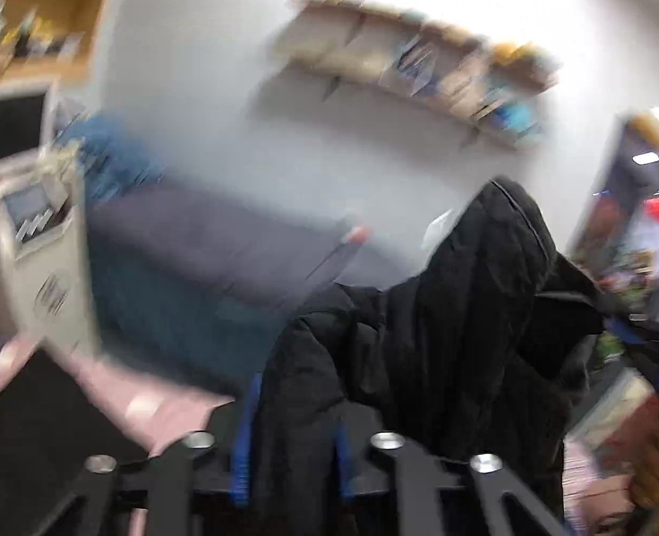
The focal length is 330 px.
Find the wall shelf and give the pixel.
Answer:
[412,68]

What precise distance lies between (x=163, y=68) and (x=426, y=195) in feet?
5.543

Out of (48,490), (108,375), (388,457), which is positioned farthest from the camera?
(108,375)

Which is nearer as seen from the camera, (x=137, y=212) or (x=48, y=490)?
(x=48, y=490)

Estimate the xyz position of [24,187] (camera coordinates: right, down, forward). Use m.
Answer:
(-0.850, -0.260, 0.605)

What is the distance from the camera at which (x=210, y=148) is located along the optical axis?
165.4cm

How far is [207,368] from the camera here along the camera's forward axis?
1.176 meters

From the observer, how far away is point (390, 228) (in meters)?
1.629

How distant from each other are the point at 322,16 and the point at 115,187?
4.391 feet

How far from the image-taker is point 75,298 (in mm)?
915

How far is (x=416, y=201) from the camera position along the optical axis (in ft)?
5.092

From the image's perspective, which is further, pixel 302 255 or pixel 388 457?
pixel 302 255

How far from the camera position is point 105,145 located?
1.235 metres

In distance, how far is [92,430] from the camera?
0.416 meters

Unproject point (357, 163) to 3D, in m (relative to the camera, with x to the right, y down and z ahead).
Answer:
(0.141, -0.508, 1.542)

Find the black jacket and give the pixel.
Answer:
[444,340]

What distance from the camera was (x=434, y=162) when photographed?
1.466m

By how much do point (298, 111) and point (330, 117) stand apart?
162 millimetres

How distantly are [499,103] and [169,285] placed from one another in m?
1.601
